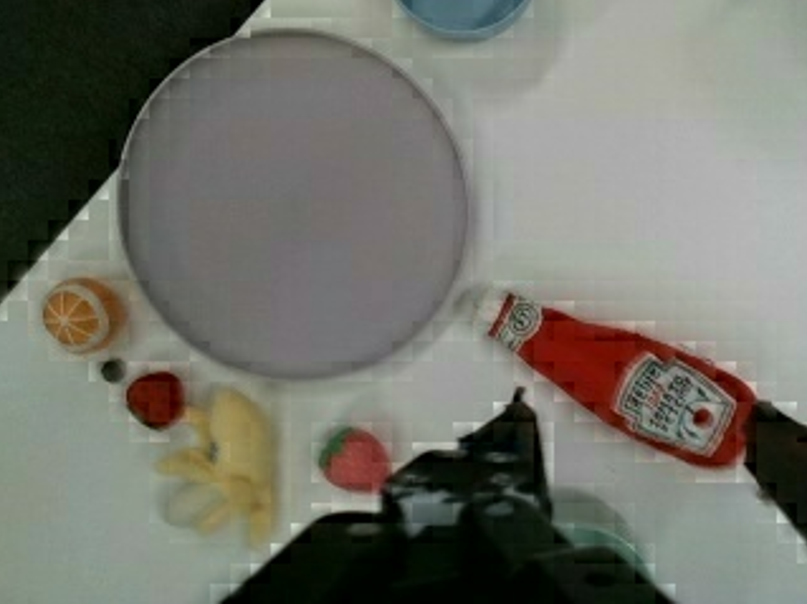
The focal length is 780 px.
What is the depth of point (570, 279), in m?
0.574
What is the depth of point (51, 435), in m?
0.568
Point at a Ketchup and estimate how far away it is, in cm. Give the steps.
Location: (679, 405)
Opposite edges: (595, 411), (629, 332)
Span in the image = √((629 - 595)² + (411 - 332)²) = 86 px
Actual span ≈ 6.0 cm
Depth = focal length × actual span / span in the image = 780 × 6.0 / 86 = 54.4 cm
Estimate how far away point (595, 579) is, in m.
0.084
